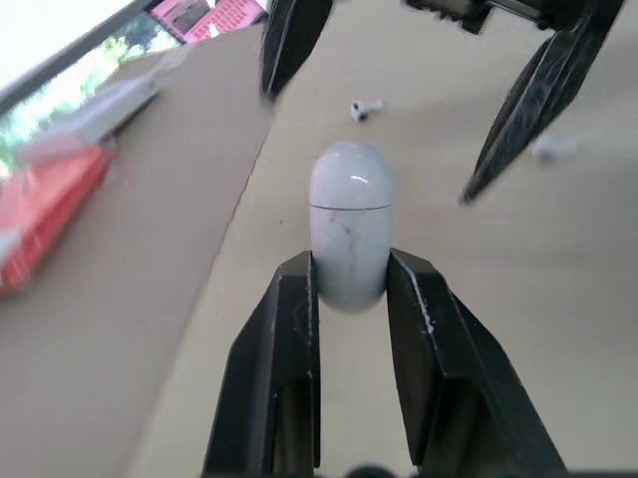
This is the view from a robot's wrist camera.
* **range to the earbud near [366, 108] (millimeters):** 349
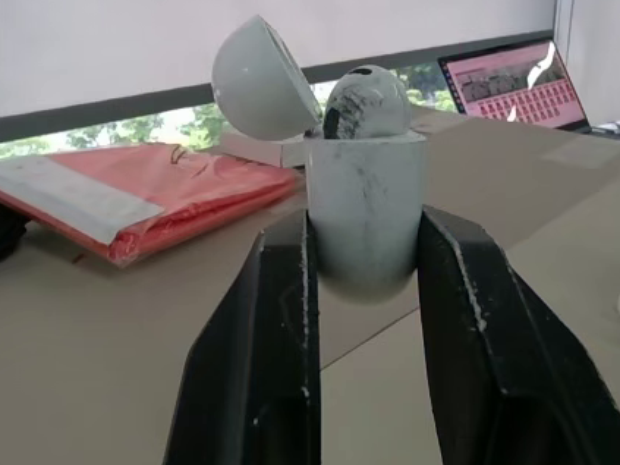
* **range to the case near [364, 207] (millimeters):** 89
